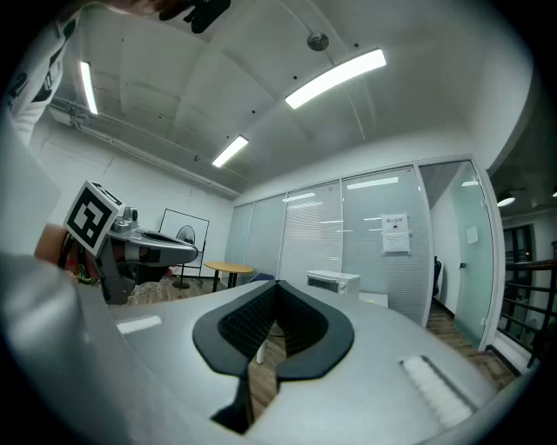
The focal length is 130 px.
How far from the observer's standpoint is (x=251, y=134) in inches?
106.69

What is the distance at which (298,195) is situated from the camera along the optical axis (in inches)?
95.78

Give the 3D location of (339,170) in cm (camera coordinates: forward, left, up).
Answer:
(194.1, -98.0, 76.5)

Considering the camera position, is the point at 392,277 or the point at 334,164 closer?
the point at 392,277

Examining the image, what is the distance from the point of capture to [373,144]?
160.4 centimetres

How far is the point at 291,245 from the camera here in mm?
2219

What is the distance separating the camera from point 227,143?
10.161 ft

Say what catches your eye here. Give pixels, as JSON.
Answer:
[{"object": "toaster oven", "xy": [332, 282]}]

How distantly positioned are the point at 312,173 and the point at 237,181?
297.5 centimetres

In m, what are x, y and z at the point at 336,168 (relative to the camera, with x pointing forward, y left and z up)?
(1.997, -0.948, 0.829)

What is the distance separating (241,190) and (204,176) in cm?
123.8

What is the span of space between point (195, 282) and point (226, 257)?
1.13m

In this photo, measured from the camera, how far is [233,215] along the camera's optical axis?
13.126 ft

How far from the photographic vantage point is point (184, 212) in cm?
316.8

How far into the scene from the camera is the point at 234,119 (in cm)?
240.2

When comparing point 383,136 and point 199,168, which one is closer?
point 383,136

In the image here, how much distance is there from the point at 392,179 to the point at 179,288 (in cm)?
400.6
